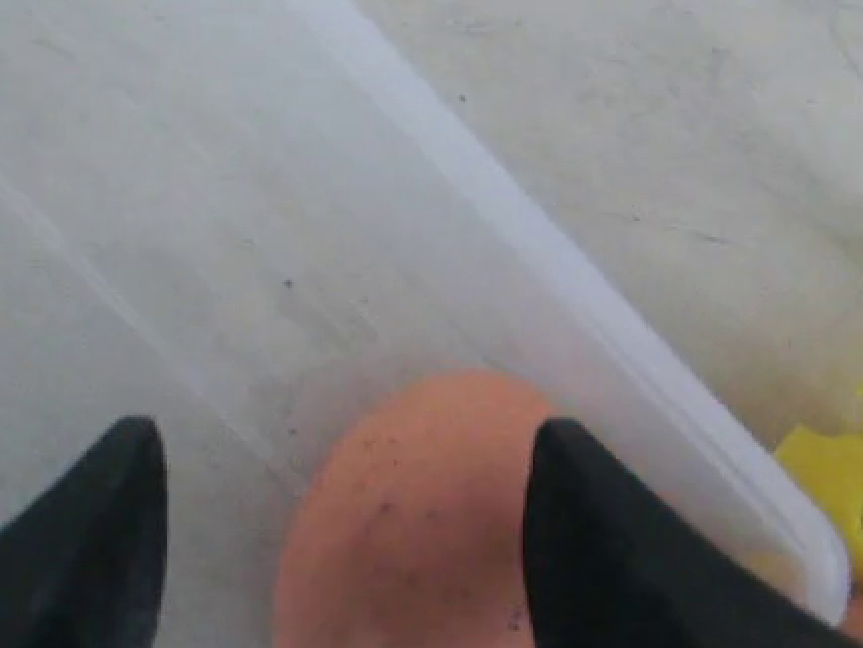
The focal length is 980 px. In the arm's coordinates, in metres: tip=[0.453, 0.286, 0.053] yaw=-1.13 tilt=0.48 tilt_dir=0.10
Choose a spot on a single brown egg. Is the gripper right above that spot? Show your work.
Single brown egg: at (402, 589)
Where the gripper would land: (332, 468)
Error right in the picture ≈ 0.008 m
Error up in the picture ≈ -0.014 m
Picture right, in the arm's axes = (cos(yaw), sin(yaw)) = (cos(-1.13), sin(-1.13)) = (0.427, -0.904)
Picture up, in the arm's axes = (-sin(yaw), cos(yaw)) = (0.904, 0.427)
Move = error right × picture right + error up × picture up = 0.008 × (0.427, -0.904) + (-0.014) × (0.904, 0.427) = (-0.009, -0.013) m
Goal = tip + move = (0.453, 0.286) + (-0.009, -0.013) = (0.444, 0.273) m
Distance to move = √((-0.009)² + (-0.013)²) = 0.016 m
Lined up (within 0.02 m)? 0.016 < 0.02, so yes
